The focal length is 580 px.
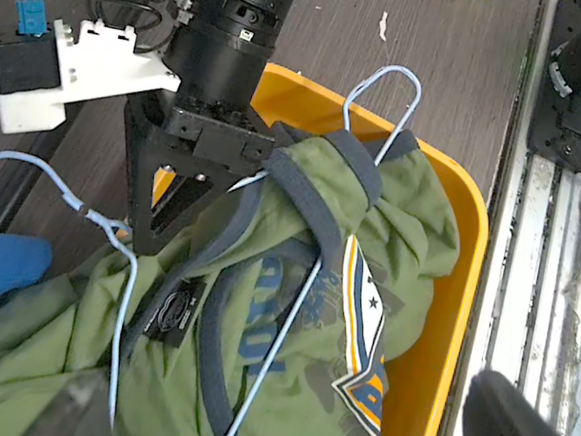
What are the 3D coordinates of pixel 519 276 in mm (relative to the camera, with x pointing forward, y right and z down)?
(539, 200, 42)

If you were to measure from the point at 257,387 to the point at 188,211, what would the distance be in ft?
0.355

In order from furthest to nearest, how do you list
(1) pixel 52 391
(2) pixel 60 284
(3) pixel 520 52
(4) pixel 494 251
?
1. (3) pixel 520 52
2. (4) pixel 494 251
3. (2) pixel 60 284
4. (1) pixel 52 391

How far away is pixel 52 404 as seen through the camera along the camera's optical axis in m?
0.095

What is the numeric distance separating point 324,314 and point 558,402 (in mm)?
243

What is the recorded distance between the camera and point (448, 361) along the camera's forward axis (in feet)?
1.434

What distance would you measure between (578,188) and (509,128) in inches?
3.16

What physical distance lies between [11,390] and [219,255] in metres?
0.129

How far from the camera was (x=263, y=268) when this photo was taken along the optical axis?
37.6 centimetres

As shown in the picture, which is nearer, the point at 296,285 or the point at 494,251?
the point at 296,285

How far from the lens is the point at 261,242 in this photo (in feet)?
1.232

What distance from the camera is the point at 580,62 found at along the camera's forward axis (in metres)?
0.563

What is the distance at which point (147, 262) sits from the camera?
380 millimetres

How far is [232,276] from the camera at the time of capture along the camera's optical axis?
0.369 m

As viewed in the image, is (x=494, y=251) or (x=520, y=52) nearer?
(x=494, y=251)

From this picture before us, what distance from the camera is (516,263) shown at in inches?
21.36

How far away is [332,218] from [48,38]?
0.199 m

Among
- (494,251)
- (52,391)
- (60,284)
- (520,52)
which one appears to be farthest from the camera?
(520,52)

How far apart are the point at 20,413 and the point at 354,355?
19.6cm

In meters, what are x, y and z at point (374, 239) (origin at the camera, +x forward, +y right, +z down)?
(0.434, 0.060, 0.011)

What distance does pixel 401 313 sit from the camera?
429 millimetres

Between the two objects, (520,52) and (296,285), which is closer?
(296,285)

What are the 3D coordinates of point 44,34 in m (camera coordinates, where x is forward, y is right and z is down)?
(0.277, -0.124, -0.086)
